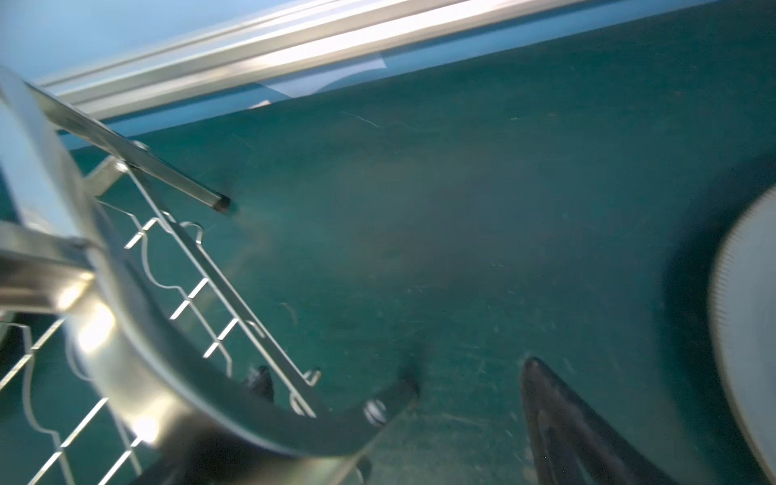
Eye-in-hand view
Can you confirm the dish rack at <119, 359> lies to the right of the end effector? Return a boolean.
false
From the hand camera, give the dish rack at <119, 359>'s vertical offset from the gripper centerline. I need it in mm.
up: 36 millimetres
